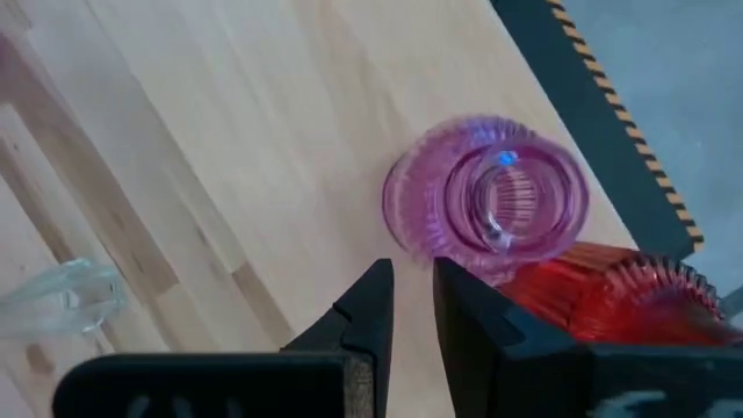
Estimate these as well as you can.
**Question:** quick check: the ribbed red vase at (641, 301) left or right of the tool tip
Tell me briefly.
**Answer:** Right, judging by the image.

**Question:** In the direction the fingers point, how far is the ribbed red vase at (641, 301) ahead of the jaws? Tell me briefly.
**Answer:** Something like 7 mm.

**Question:** in my own camera frame should I move up or down so I'm pointing straight at the ribbed red vase at (641, 301)
Tell me briefly.
**Answer:** Move the hand down.

